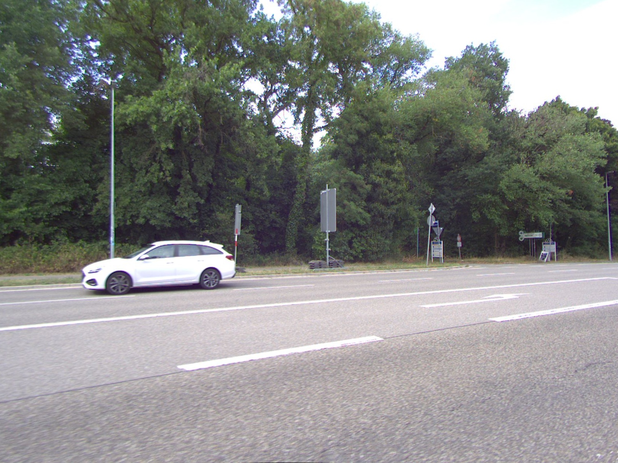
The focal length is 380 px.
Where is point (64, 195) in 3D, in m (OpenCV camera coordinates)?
(-12.27, -1.74, 18.49)

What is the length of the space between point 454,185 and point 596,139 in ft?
43.5

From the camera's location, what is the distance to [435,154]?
38.9 metres

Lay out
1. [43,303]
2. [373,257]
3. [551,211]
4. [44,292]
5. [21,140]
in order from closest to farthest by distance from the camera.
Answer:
[43,303] → [44,292] → [21,140] → [373,257] → [551,211]

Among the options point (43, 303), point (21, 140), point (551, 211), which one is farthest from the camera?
point (551, 211)

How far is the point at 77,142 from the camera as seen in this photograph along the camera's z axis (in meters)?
23.7

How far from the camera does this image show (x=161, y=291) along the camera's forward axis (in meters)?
10.8

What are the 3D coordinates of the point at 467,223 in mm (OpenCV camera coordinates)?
(16072, -810, 39681)

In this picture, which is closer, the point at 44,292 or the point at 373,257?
the point at 44,292

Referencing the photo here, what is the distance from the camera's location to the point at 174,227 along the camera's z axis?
21824mm

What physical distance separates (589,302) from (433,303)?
3.92 m

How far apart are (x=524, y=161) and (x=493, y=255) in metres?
9.88

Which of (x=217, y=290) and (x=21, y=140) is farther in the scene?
(x=21, y=140)

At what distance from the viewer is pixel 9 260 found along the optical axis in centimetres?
1573

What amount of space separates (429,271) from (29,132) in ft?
64.8

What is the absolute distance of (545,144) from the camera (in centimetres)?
3398

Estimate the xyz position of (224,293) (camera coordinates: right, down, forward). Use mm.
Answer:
(-2294, 1638, 10251)

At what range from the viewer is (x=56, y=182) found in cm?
1828

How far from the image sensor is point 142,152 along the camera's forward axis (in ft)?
63.9

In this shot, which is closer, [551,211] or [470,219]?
[551,211]

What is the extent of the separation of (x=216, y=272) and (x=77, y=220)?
1245 centimetres

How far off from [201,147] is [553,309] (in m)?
18.3

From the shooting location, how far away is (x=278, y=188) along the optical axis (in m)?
26.6
